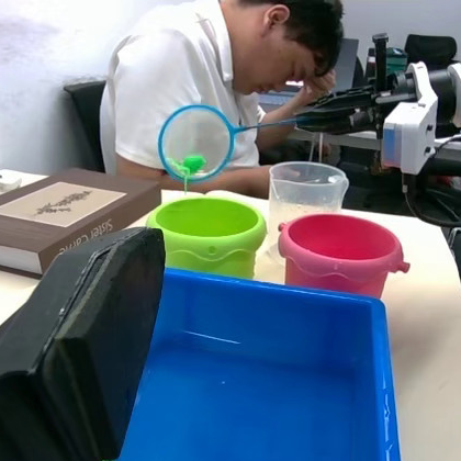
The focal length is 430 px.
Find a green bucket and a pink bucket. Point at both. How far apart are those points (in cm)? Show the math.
Green bucket: at (221, 244), depth ≈ 36.6 cm
Pink bucket: at (338, 240), depth ≈ 42.7 cm
Difference in the image plane ≈ 10.9 cm
Depth difference = 42.7 - 36.6 = 6.1 cm
Straight-line distance = √(difference in the image plane² + depth difference²) = √(10.9² + 6.1²) = 12.5 cm
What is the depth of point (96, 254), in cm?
7.3
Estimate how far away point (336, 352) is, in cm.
33.2
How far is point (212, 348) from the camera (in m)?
0.352
